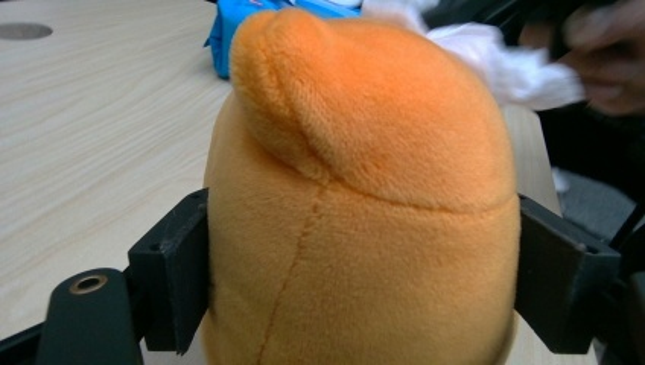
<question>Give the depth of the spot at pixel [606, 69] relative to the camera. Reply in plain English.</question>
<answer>The depth is 16.7 centimetres.</answer>
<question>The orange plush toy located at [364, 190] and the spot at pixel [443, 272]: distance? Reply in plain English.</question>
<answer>I get 2.1 centimetres.</answer>
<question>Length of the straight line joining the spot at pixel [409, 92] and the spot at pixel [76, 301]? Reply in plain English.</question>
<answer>Estimated: 6.9 centimetres.</answer>
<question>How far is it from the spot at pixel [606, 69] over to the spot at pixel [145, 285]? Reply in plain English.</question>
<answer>22.1 centimetres</answer>
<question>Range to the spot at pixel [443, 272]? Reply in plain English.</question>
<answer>I'd say 6.0 centimetres.</answer>
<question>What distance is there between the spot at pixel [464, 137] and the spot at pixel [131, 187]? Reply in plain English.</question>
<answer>Somewhere around 19.7 centimetres.</answer>
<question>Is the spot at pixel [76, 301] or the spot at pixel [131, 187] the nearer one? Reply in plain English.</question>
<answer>The spot at pixel [76, 301] sits closer.</answer>
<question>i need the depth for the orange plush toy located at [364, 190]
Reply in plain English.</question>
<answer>About 5.7 centimetres.</answer>
